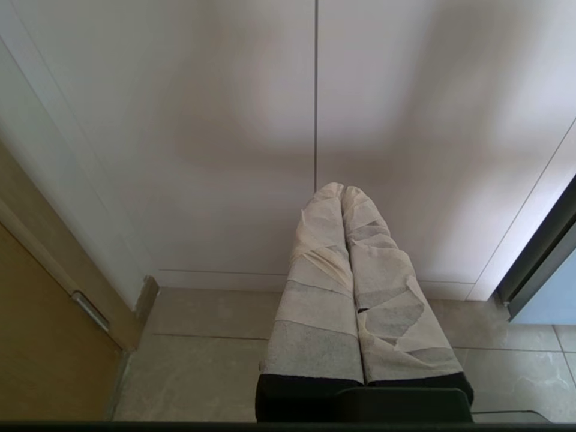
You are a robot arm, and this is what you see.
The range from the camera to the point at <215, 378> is 40.6 in.
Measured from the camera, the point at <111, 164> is 31.7 in away.
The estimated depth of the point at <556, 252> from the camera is 33.3 in.
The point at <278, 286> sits 45.6 in from the camera.
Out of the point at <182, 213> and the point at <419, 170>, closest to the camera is the point at <419, 170>.
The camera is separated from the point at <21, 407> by 26.3 in.
